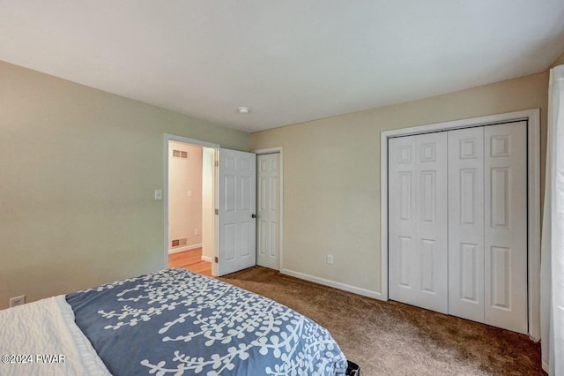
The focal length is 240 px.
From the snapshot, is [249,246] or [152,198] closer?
[152,198]

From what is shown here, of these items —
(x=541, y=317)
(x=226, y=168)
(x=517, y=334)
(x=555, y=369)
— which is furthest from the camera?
(x=226, y=168)

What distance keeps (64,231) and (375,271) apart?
3.33 metres

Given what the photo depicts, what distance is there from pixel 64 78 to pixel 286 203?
2.91 meters

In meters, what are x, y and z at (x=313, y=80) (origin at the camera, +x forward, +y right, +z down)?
(2.22, 0.30, -1.01)

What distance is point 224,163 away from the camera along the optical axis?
12.0ft

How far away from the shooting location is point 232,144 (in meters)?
3.89

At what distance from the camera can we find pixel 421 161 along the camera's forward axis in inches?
106

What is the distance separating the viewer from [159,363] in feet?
2.99

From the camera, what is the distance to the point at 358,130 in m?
3.07

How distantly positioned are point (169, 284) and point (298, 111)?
7.98ft

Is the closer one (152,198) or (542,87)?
(542,87)

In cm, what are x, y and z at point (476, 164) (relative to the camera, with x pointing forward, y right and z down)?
(237, 196, -24)

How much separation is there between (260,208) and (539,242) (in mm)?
3349

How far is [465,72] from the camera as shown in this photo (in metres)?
2.06

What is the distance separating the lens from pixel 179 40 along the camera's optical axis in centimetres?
162

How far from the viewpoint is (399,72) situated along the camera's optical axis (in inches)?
81.0

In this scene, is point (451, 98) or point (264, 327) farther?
point (451, 98)

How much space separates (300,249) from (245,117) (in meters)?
2.10

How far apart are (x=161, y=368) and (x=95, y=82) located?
256 cm

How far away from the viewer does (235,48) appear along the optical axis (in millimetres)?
1727

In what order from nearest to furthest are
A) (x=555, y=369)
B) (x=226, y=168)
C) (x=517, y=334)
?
(x=555, y=369)
(x=517, y=334)
(x=226, y=168)

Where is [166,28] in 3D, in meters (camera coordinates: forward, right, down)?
(1.51, -0.74, -1.02)
